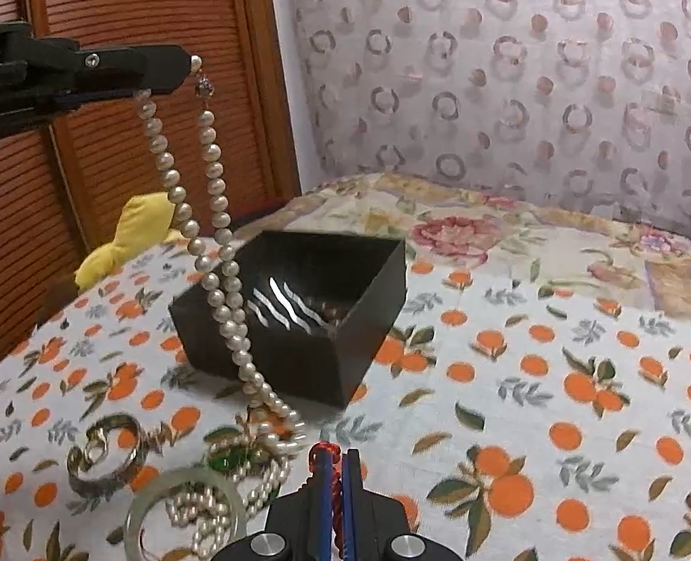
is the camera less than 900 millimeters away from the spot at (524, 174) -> No.
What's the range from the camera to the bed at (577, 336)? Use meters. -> 0.284 meters.
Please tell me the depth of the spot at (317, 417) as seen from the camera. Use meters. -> 0.244 meters.
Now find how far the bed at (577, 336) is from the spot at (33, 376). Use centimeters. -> 48.1 centimeters.
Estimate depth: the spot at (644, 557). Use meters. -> 0.131 meters.
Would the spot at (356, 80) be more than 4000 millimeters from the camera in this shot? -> No.
